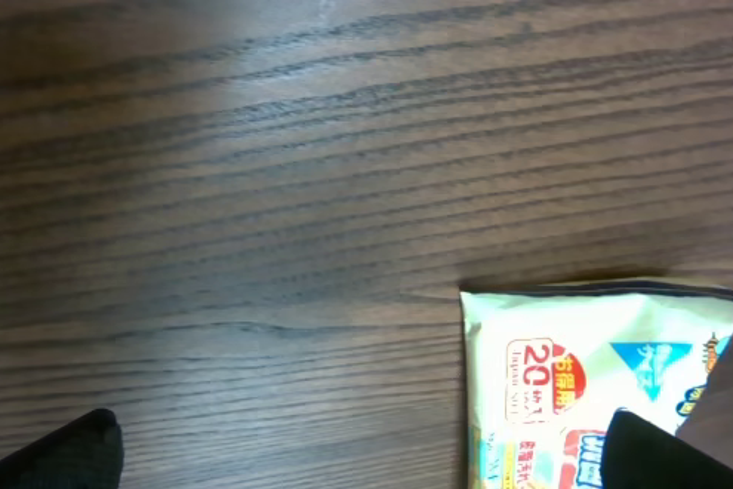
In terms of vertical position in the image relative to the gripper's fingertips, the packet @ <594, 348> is further up.
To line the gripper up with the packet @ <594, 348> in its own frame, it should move 108 millimeters to the right and 54 millimeters down.
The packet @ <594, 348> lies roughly 160 millimeters from the fingertips.
